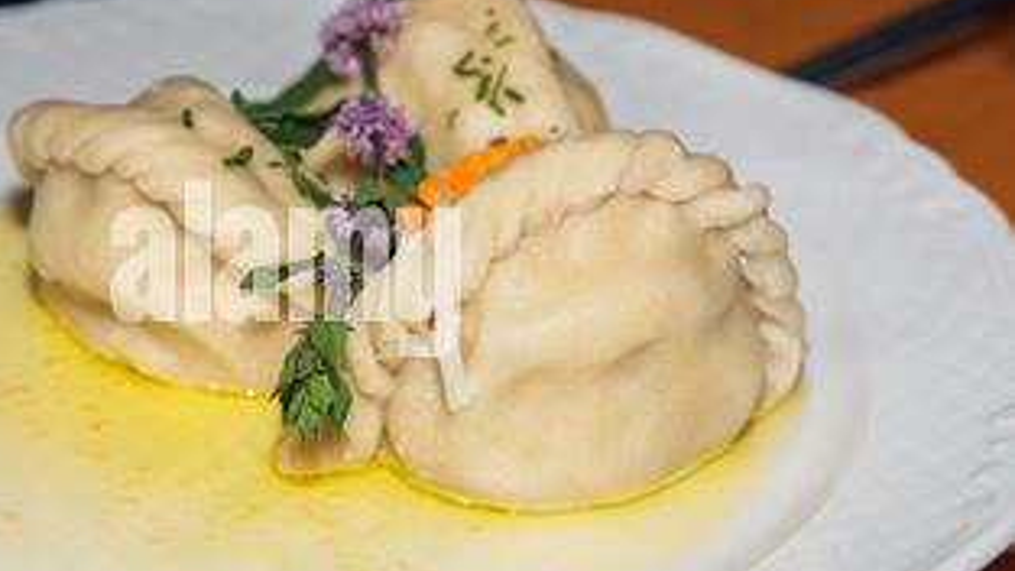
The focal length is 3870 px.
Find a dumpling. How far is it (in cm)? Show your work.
Location: (582, 332)
Endpoints: (290, 468), (783, 235)
Apparent size = √((783 - 290)² + (468 - 235)²) = 545 px
True size ≈ 9.0 cm
Depth = focal length × true size / apparent size = 3870 × 9.0 / 545 = 63.9 cm
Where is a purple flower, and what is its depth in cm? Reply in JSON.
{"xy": [361, 30], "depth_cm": 70.5}
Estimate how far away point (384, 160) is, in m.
0.685
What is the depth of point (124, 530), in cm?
63.1
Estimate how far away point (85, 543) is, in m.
0.627
